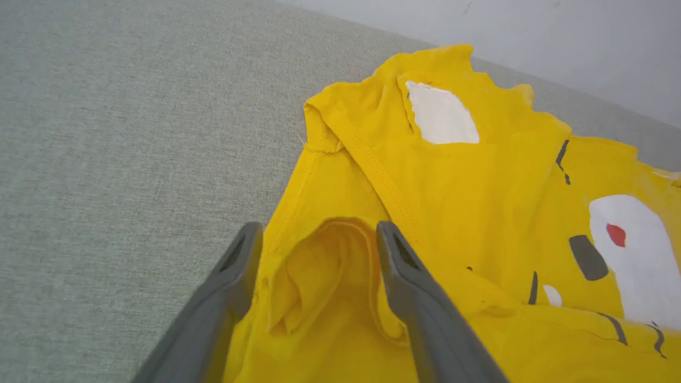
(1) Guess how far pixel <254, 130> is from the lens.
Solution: It's 194 mm away.
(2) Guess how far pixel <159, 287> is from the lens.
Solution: It's 131 mm away.
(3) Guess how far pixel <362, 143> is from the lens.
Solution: It's 193 mm away.
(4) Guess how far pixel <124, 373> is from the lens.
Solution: It's 112 mm away.
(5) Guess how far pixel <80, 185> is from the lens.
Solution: It's 146 mm away.
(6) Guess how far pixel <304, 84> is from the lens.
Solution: It's 233 mm away.
